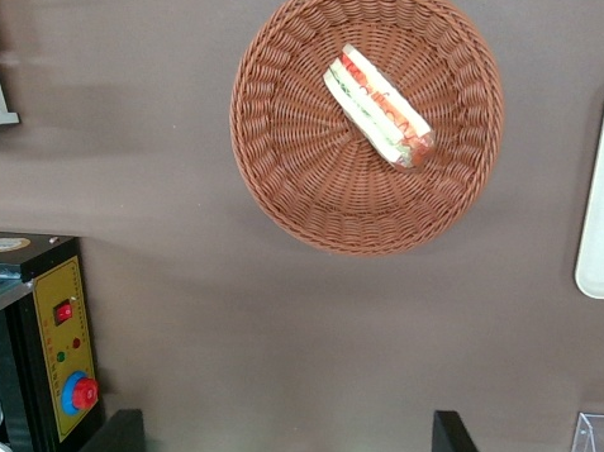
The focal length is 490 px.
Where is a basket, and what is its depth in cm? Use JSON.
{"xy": [313, 171], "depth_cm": 59.0}
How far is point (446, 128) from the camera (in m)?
0.56
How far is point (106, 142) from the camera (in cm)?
61.3
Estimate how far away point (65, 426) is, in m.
0.64
